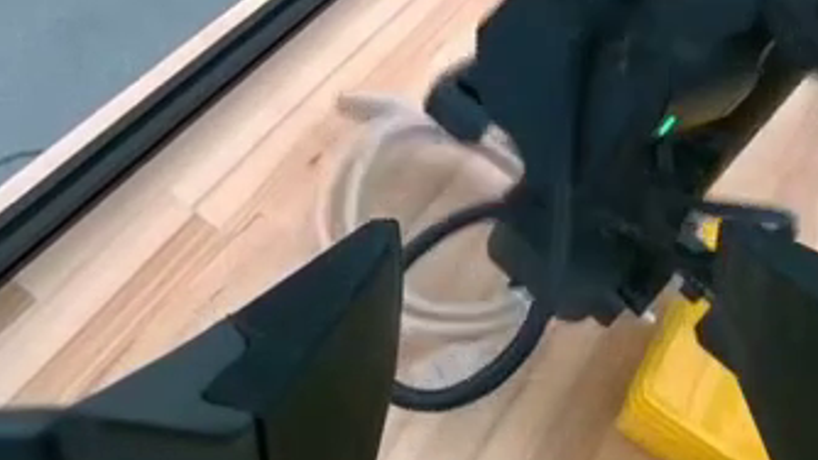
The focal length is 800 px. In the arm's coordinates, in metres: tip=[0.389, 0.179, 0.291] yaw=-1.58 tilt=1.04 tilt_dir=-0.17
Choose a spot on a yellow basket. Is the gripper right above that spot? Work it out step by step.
Yellow basket: at (686, 422)
Where the gripper would land: below the picture
Error right in the picture: about 0.144 m
Error up in the picture: about 0.064 m
Picture right, in the arm's axes = (cos(yaw), sin(yaw)) = (cos(-1.58), sin(-1.58)) = (-0.009, -1.000)
Picture up, in the arm's axes = (-sin(yaw), cos(yaw)) = (1.000, -0.009)
Move = error right * picture right + error up * picture up = 0.144 * (-0.009, -1.000) + 0.064 * (1.000, -0.009) = (0.063, -0.145) m
New position = tip + move = (0.389, 0.179) + (0.063, -0.145) = (0.452, 0.034) m
Length of the move = sqrt(0.063^2 + (-0.145)^2) = 0.158 m
Lined up (within 0.02 m)? 0.158 >= 0.02, so no
